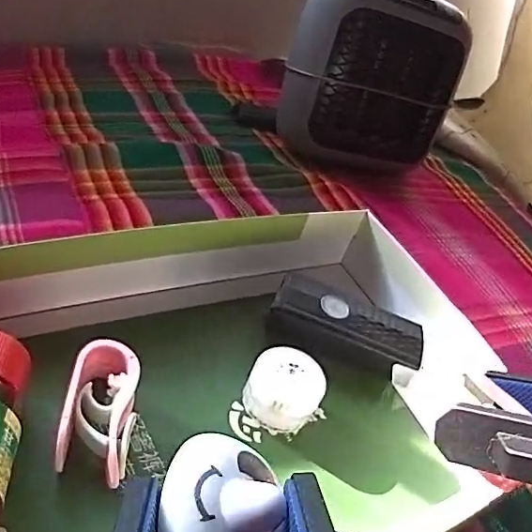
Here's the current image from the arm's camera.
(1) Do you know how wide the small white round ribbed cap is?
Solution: 0.028 metres.
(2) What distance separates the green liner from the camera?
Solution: 0.219 metres.
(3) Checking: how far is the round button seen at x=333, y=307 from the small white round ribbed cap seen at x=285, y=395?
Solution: 0.050 metres.
